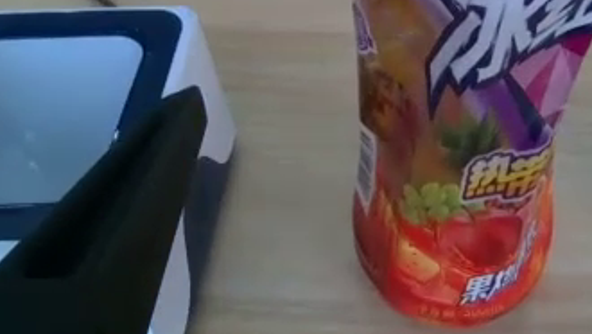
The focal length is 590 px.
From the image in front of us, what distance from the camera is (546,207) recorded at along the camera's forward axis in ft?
0.513

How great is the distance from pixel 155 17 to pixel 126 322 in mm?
143

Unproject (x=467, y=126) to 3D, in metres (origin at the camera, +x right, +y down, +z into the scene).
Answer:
(0.037, -0.009, 0.122)

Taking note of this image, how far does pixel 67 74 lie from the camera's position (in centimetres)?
19.5

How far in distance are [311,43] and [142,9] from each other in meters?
0.110

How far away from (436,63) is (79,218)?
0.067m

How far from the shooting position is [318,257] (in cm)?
21.2

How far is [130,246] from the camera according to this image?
0.296ft

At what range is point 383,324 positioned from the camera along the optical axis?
0.190 meters

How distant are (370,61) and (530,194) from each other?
5.4cm

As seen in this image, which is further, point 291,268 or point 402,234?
point 291,268

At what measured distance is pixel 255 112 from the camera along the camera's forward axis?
10.76 inches

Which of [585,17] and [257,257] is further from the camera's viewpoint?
[257,257]

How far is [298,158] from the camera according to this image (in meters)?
0.248

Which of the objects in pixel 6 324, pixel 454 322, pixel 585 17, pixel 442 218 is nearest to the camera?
pixel 6 324

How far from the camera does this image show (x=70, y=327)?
0.075 metres

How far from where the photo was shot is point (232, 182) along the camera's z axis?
0.808 ft

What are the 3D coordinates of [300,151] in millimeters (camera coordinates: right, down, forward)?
(3, -6, 251)

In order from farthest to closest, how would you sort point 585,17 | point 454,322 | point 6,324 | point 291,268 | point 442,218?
point 291,268 > point 454,322 > point 442,218 > point 585,17 > point 6,324

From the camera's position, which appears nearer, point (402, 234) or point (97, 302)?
point (97, 302)

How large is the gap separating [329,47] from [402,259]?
16.1 cm

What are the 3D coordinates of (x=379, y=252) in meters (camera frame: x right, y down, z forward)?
(0.025, 0.025, 0.174)

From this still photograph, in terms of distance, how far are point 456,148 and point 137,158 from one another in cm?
6.7
